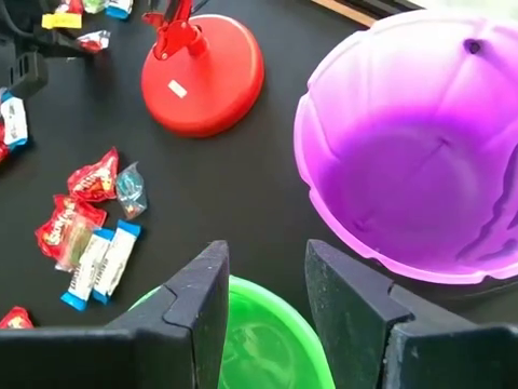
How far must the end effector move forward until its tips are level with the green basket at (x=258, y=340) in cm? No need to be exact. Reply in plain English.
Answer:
The green basket at (x=258, y=340): 17 cm.
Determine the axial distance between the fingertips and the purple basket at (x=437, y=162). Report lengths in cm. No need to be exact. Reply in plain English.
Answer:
22 cm forward.
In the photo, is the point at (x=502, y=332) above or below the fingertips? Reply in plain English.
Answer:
The point at (x=502, y=332) appears below the fingertips in the photo.
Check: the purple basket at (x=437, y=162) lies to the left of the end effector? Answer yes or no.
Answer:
no
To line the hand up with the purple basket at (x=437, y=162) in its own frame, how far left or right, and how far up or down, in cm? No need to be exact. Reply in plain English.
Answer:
Shift 18 cm right and 3 cm down.
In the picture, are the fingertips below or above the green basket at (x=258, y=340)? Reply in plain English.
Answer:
In the picture, the fingertips are above the green basket at (x=258, y=340).
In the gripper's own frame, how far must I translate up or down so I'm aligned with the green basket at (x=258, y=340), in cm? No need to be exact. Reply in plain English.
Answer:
It's 19 cm down in the gripper's frame.
